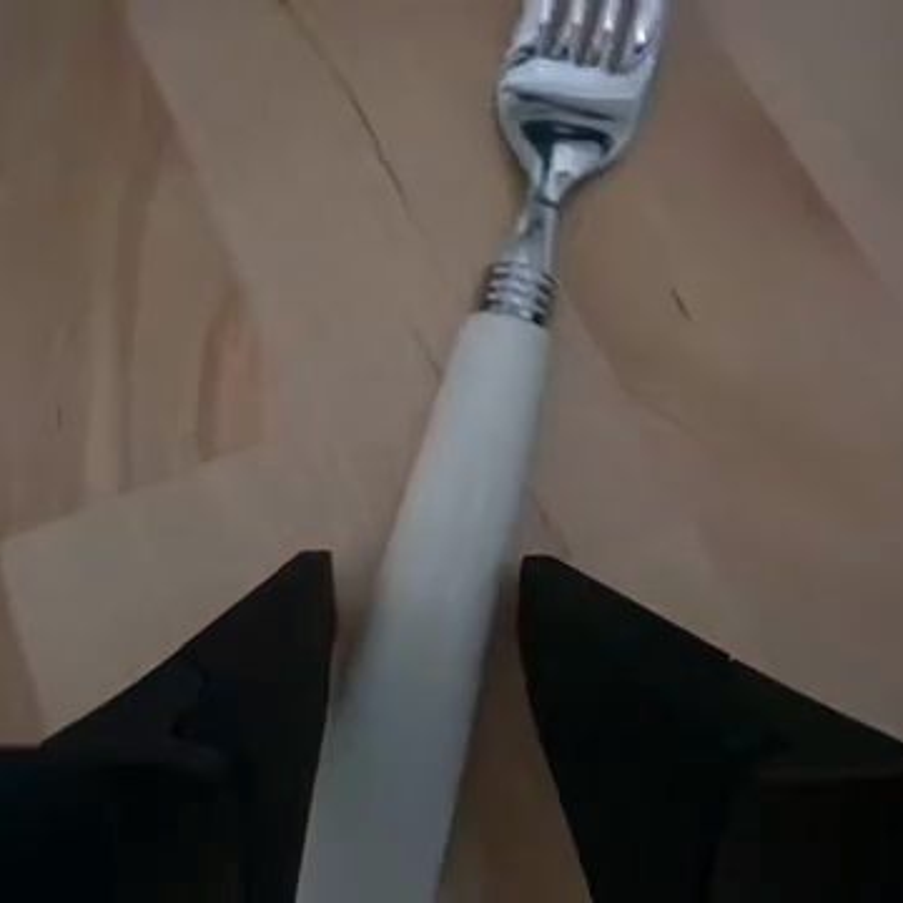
From the camera, which is not to the right of the other, the fork at <585, 48> or the handle at <400, 723>?

The handle

A scan reads the image's pixels row by row starting from the bottom. Which does it reach first, the handle at <400, 723> or the fork at <585, 48>?

The handle

If a robot mixed up left and right and fetched what it thought was the left one of the fork at <585, 48> and the handle at <400, 723> in this image, which would it bring, the fork at <585, 48> or the handle at <400, 723>?

The fork

A horizontal line sweeps up the photo from the bottom edge. Which of the fork at <585, 48> or the handle at <400, 723> does it touch first?

The handle

